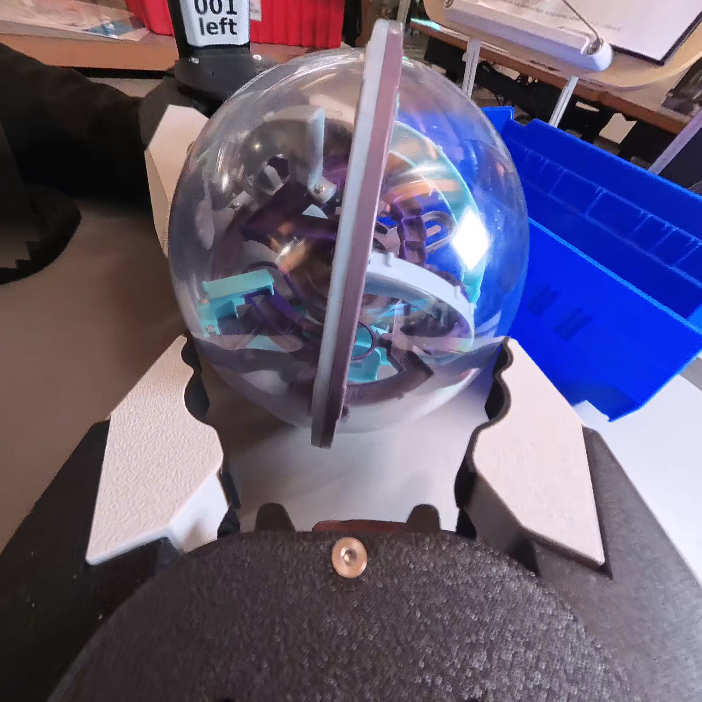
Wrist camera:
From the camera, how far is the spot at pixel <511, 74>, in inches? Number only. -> 60.5
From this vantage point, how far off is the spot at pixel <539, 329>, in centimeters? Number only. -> 20.8
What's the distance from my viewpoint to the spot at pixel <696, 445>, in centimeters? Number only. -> 22.5
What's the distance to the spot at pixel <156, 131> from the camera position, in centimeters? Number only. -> 15.2
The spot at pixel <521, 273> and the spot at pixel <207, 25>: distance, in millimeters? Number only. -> 235
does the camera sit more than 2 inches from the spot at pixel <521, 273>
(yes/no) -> yes
